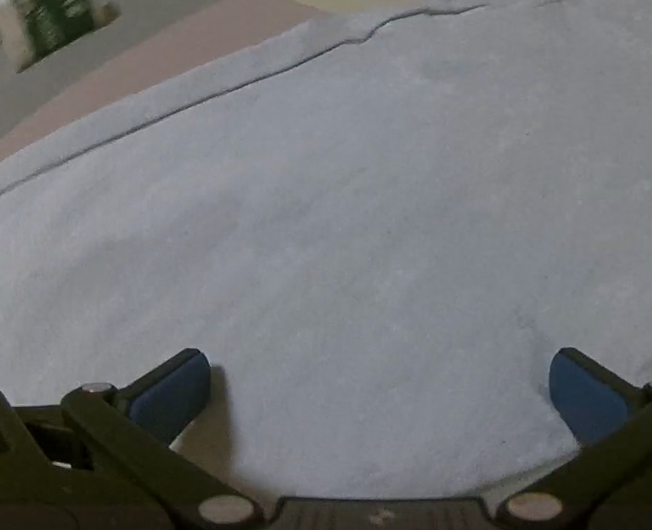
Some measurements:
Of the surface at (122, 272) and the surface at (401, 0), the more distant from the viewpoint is the surface at (401, 0).
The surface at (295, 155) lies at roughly eight inches from the camera.
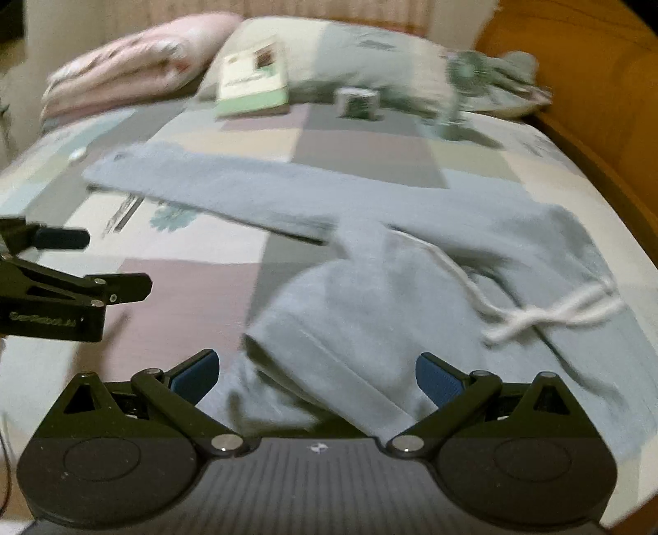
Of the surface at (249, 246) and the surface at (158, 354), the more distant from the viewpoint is the surface at (249, 246).
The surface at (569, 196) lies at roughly eighteen inches from the camera.
